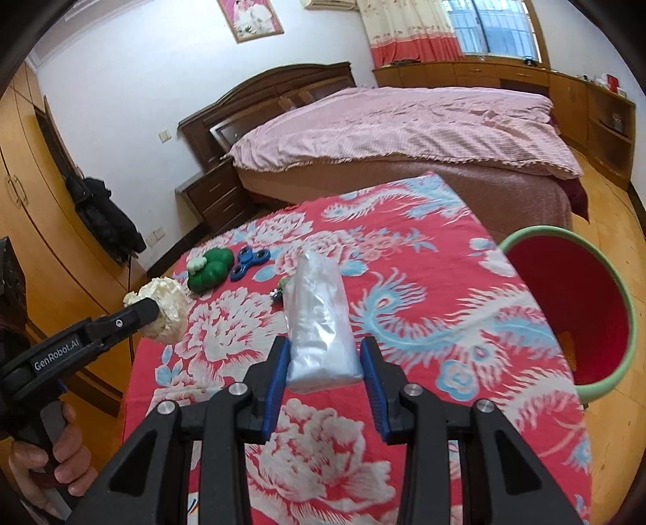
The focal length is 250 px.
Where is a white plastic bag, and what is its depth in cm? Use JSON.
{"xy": [324, 362], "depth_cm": 10.2}
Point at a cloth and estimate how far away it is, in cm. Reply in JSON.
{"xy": [447, 310], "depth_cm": 21.2}
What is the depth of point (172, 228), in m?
1.752
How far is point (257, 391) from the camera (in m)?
0.076
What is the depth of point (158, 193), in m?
1.565
